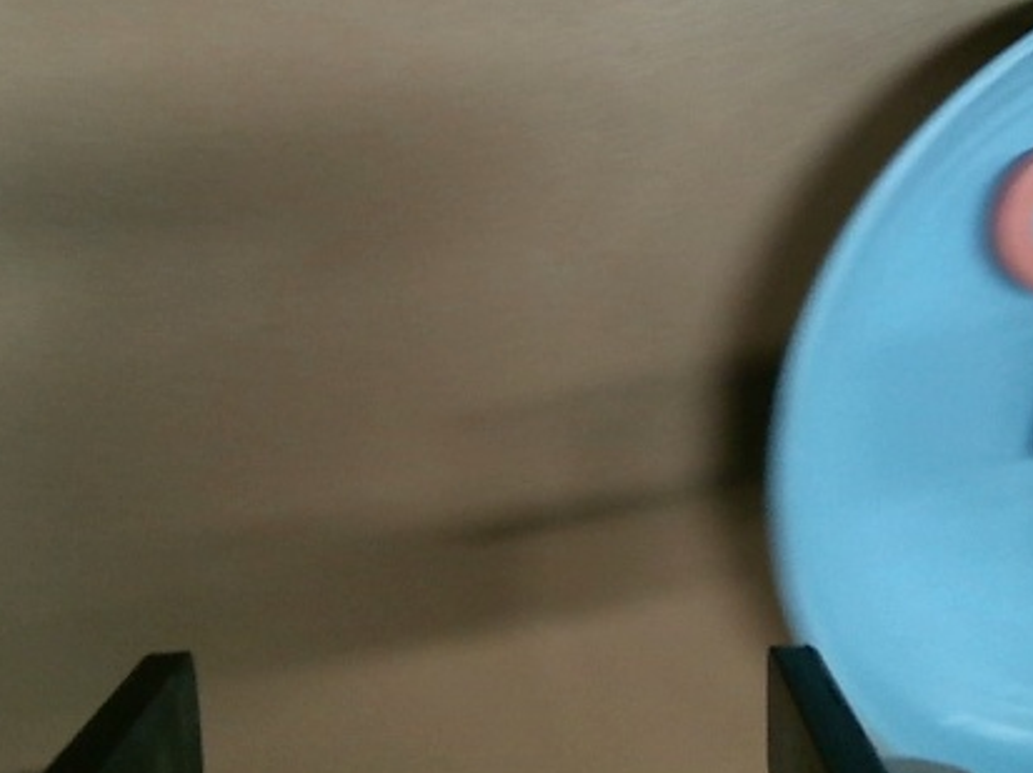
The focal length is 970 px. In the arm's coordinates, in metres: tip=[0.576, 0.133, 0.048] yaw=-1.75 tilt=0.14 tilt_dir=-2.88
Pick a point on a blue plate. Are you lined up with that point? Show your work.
Blue plate: at (924, 516)
Spot straight below the gripper: (481, 521)
Error right in the picture: about 0.100 m
Error up in the picture: about -0.001 m
Picture right, in the arm's axes = (cos(yaw), sin(yaw)) = (cos(-1.75), sin(-1.75)) = (-0.178, -0.984)
Picture up, in the arm's axes = (-sin(yaw), cos(yaw)) = (0.984, -0.178)
Move = error right * picture right + error up * picture up = 0.100 * (-0.178, -0.984) + (-0.001) * (0.984, -0.178) = (-0.019, -0.098) m
Target = tip + move = (0.576, 0.133) + (-0.019, -0.098) = (0.557, 0.035) m
Distance to move = sqrt((-0.019)^2 + (-0.098)^2) = 0.100 m
Lined up (within 0.02 m)? 0.100 >= 0.02, so no
